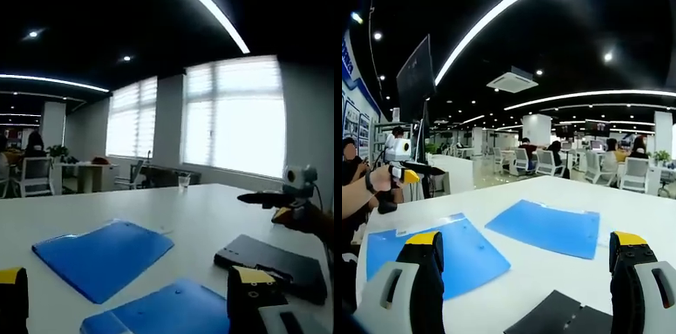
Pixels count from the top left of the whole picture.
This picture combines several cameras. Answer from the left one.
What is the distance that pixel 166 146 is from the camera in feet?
11.598

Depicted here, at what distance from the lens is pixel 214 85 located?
9.136ft

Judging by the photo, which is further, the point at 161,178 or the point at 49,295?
the point at 161,178

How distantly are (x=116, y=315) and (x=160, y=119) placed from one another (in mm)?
3656

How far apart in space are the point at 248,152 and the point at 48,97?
19.853 feet

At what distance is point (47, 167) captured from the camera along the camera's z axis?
2.161m

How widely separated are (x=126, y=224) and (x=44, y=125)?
6.307 m

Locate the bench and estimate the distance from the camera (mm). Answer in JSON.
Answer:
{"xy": [18, 225], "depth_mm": 426}

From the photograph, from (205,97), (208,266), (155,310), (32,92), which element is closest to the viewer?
(155,310)

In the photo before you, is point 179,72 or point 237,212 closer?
point 237,212

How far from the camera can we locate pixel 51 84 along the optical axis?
425.3 cm

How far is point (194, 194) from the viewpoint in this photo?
1.350m

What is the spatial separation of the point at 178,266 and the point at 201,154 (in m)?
2.710

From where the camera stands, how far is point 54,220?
540 millimetres

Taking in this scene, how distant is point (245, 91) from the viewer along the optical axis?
2.429m

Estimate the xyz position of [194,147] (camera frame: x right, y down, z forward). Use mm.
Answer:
(479, -326, 3103)

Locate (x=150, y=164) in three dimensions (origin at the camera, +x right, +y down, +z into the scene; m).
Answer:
(-0.339, -0.053, 3.776)

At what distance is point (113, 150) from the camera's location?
15.843 ft
